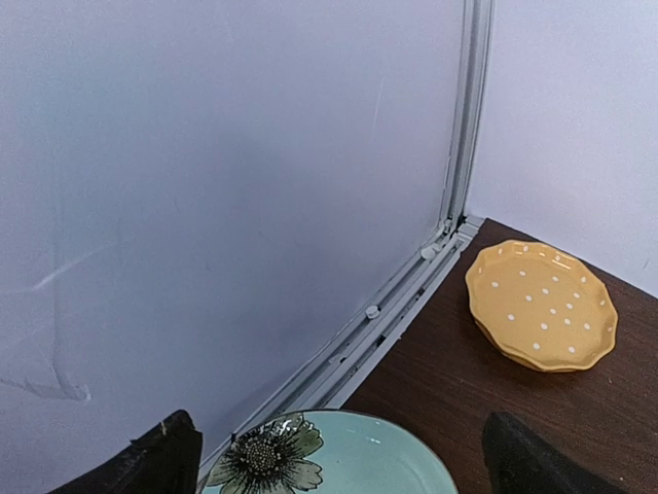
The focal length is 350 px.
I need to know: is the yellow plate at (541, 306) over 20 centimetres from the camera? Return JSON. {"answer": true}
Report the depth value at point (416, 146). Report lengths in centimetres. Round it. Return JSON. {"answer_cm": 37}
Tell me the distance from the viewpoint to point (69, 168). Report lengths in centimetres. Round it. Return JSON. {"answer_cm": 12}
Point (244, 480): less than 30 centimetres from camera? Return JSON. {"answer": true}
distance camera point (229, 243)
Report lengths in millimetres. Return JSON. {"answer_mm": 212}
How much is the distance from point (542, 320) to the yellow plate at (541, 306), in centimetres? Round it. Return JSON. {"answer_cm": 2}
